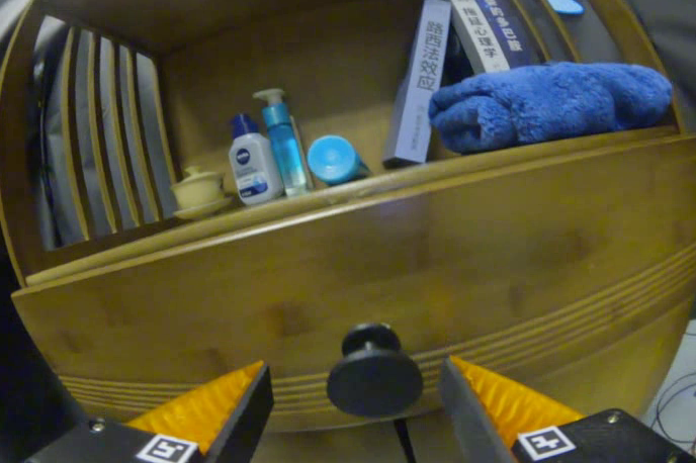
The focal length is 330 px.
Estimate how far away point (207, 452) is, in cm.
6.9
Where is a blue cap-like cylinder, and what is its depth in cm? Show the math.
Pixel: (334, 160)
Endpoints: (310, 167), (356, 152)
Apparent span = sqrt((356 - 310)**2 + (167 - 152)**2) = 48 px
Physical span ~ 3.2 cm
Distance = focal length * physical span / apparent span = 330 * 3.2 / 48 = 22.0 cm
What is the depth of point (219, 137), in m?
0.50
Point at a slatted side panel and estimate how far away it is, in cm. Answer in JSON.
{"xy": [105, 137], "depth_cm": 31.6}
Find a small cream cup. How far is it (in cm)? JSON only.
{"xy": [197, 191], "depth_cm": 41.8}
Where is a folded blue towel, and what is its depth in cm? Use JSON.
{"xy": [545, 105], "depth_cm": 15.2}
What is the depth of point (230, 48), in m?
0.46
